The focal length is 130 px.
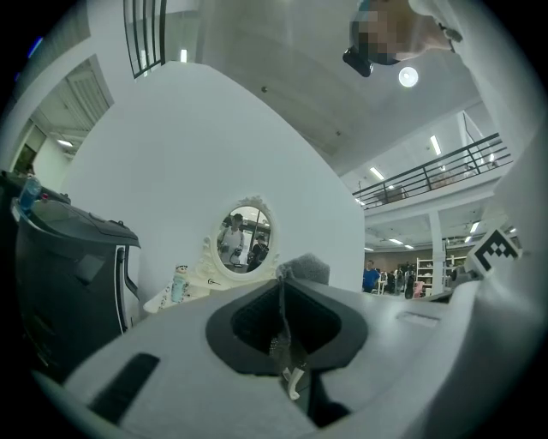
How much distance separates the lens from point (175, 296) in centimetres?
53.3

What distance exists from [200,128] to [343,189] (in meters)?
1.985

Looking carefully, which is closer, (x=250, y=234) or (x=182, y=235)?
(x=182, y=235)

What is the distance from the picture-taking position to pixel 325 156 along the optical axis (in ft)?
17.645

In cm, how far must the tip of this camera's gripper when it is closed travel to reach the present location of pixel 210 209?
101.3

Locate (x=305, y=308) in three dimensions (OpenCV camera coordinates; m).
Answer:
(0.019, 0.062, 0.077)

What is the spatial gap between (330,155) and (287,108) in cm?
277.6

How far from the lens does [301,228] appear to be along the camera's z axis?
1.299 m

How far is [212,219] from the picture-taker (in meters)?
0.956

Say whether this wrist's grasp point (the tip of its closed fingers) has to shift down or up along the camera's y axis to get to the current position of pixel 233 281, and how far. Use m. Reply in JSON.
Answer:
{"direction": "down", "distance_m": 0.448}

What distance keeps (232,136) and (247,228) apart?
0.951 m

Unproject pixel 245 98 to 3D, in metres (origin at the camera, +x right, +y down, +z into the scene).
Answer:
(-0.435, -1.647, 1.382)

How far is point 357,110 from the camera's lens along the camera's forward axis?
309.4cm

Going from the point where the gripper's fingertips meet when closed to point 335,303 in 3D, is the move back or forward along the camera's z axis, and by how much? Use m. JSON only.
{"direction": "back", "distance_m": 0.047}

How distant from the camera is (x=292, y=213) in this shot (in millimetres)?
1285

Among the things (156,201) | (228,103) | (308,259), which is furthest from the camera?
(228,103)

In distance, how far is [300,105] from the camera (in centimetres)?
352.3

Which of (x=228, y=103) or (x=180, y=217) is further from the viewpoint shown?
(x=228, y=103)

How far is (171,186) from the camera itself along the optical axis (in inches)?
33.47

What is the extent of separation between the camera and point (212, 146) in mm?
1060

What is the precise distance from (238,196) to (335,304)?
43.58 inches

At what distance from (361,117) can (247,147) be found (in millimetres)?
4598

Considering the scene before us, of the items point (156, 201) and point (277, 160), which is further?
point (277, 160)

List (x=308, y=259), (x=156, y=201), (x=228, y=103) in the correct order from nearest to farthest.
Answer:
(x=308, y=259)
(x=156, y=201)
(x=228, y=103)

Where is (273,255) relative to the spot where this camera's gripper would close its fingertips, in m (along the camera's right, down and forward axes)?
(-0.037, 0.274, 0.997)

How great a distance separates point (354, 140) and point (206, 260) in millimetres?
5945

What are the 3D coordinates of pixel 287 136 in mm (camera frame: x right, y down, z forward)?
(134, -1051, 1520)
